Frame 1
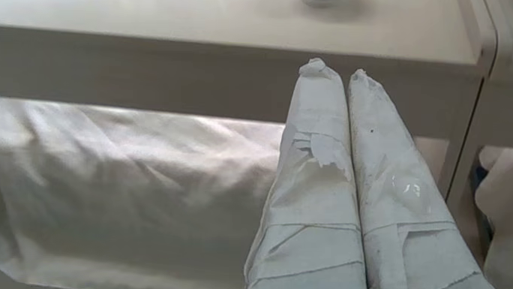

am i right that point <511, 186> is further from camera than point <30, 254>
No.
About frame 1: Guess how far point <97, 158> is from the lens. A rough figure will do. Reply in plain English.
It's 854 mm away.
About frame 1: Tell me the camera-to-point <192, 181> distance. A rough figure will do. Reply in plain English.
It's roughly 818 mm from the lens.
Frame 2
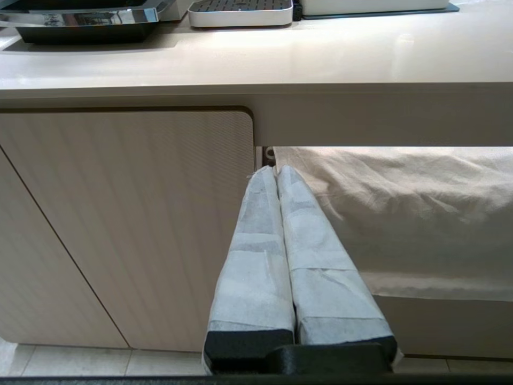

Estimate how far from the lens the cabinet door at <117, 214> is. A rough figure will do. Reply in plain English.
Depth: 642 mm.
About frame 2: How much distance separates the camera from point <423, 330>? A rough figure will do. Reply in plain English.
The depth is 939 mm.
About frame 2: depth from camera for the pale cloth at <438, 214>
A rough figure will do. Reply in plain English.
Depth: 772 mm.
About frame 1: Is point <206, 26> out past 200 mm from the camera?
Yes.
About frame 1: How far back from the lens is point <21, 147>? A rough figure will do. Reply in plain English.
Approximately 877 mm.
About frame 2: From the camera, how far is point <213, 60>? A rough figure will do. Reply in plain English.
The depth is 530 mm.
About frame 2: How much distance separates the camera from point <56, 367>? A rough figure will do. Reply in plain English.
It's about 1065 mm away.
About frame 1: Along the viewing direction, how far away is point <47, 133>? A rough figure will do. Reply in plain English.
Estimated at 880 mm.
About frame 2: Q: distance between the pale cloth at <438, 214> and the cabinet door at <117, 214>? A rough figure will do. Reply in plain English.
That's roughly 672 mm.
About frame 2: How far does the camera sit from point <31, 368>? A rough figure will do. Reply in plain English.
Looks like 1059 mm.
